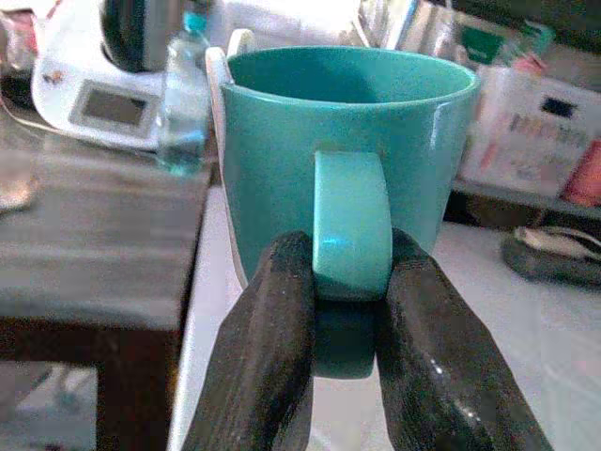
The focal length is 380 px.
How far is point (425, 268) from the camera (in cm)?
7.2
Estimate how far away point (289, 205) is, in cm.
10.7
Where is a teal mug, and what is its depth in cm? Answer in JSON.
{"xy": [341, 140], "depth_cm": 9.3}
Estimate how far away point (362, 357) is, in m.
0.081
